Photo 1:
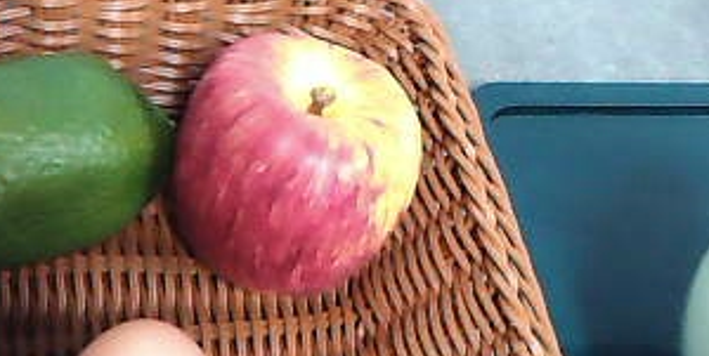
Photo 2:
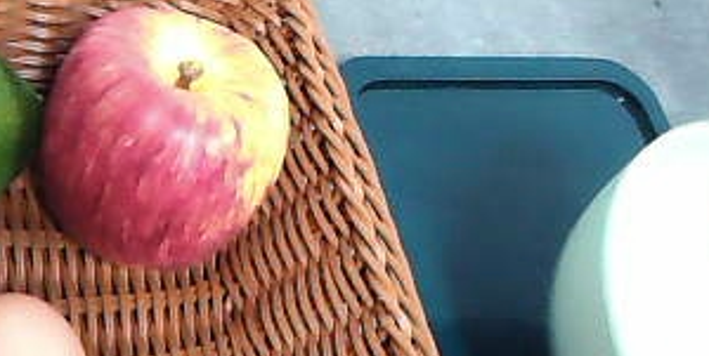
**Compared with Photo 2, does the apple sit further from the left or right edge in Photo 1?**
Left

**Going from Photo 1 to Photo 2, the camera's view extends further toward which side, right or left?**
Right

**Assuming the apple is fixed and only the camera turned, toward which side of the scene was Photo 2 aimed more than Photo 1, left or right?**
Right

